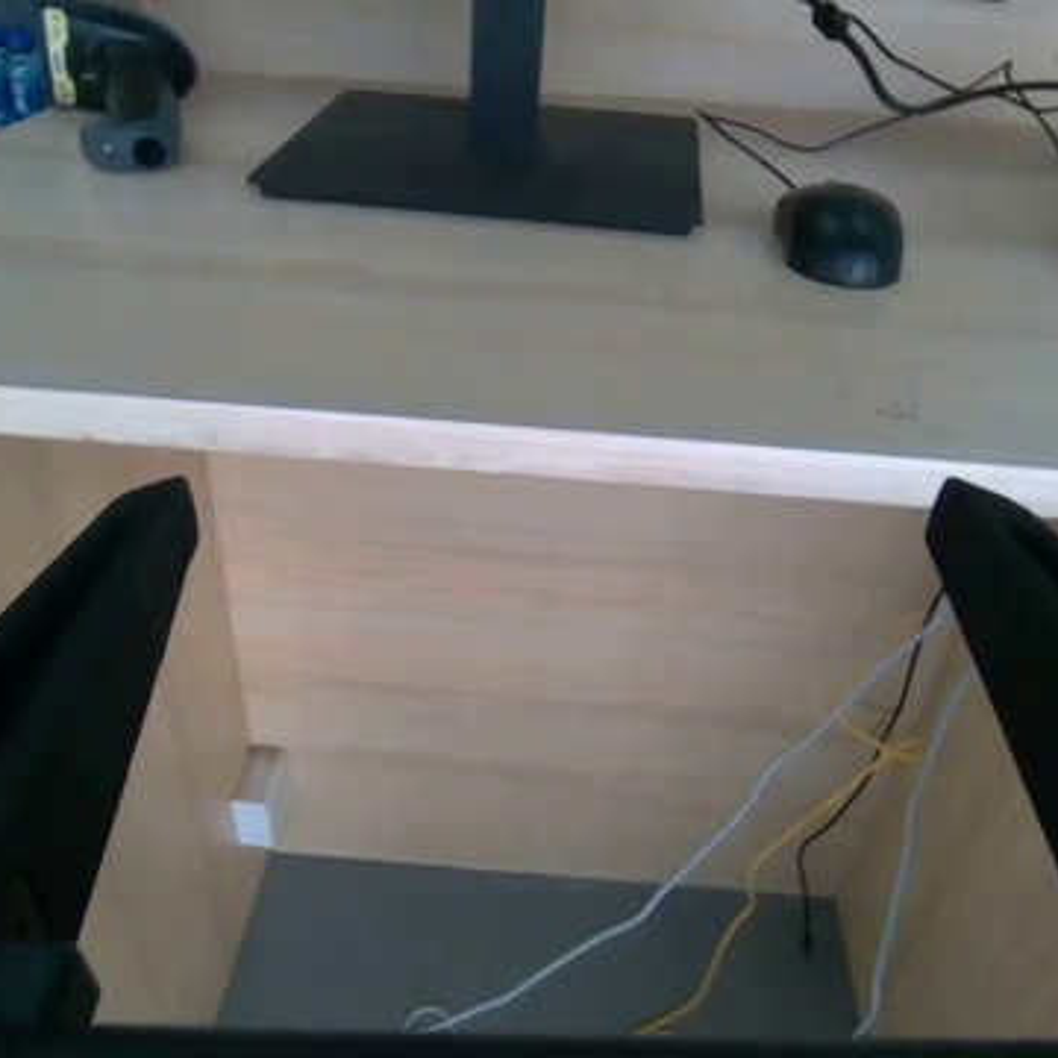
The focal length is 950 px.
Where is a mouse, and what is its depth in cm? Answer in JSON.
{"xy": [836, 218], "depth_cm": 41.5}
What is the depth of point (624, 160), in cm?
52.0
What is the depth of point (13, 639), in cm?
9.3
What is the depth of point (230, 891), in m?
1.071
